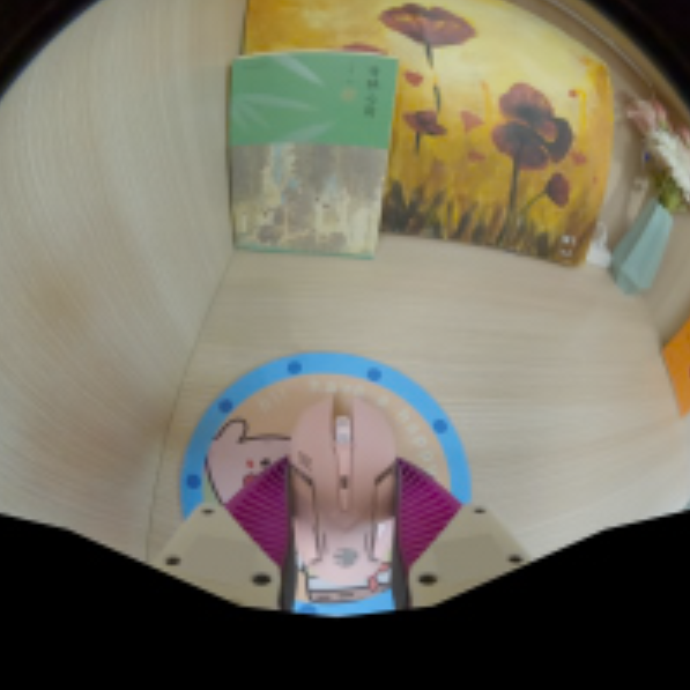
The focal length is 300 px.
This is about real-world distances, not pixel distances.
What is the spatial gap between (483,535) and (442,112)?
0.37 m

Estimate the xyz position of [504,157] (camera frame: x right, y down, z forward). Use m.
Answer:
(0.193, -0.223, 0.272)

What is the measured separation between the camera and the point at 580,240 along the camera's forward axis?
325 mm

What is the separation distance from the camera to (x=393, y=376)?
25.2cm

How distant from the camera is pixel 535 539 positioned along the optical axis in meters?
0.17

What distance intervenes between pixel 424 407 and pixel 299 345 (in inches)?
4.73

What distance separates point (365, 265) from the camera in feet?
1.10

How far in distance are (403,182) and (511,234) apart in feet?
0.53

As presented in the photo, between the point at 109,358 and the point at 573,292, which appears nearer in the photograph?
the point at 109,358

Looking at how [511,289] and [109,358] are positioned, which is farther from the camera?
[511,289]

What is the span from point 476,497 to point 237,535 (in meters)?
0.18

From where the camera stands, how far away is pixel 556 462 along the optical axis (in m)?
0.20

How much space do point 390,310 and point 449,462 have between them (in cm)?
15.5

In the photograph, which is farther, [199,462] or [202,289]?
[202,289]

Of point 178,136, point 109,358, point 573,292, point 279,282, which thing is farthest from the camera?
point 573,292

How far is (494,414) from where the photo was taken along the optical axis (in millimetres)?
233

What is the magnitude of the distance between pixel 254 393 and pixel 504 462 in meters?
0.21

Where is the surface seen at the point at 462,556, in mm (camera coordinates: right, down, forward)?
(37, 65, 70)

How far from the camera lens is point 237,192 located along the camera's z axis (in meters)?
0.29

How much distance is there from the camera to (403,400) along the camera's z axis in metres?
0.24

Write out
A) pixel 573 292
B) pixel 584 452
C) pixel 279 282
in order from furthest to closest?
pixel 573 292, pixel 279 282, pixel 584 452

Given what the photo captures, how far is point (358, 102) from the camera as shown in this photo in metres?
0.22

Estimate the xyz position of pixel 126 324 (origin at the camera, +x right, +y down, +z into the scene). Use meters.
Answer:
(-0.139, -0.013, 0.156)
